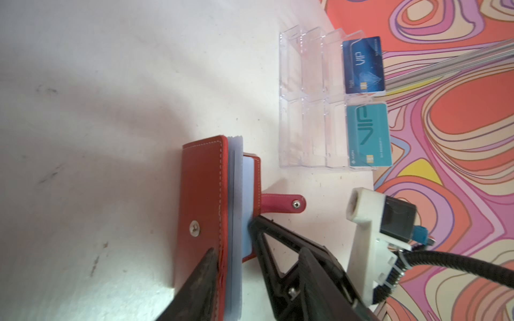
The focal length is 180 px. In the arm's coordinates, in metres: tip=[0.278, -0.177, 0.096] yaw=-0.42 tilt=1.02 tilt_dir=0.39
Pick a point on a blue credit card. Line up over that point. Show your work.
Blue credit card: pixel (363, 62)
Where the gripper would land: (229, 251)
Offset right in the picture ≈ 0.214 m
Offset up in the picture ≈ 0.218 m
Picture right, in the arm's axes = (cos(yaw), sin(yaw)) = (cos(-0.42), sin(-0.42)) = (0.913, -0.408)
Picture up, in the arm's axes = (-sin(yaw), cos(yaw)) = (0.408, 0.913)
Move = offset right × picture right + offset up × picture up = 0.214 × (0.913, -0.408) + 0.218 × (0.408, 0.913) = (0.284, 0.112) m
New position = tip + move = (0.278, -0.177) + (0.284, 0.112) = (0.562, -0.065) m
Distance to move = √(0.284² + 0.112²) = 0.305 m
Lined up before moving (within 0.02 m)? 0.305 ≥ 0.02, so no
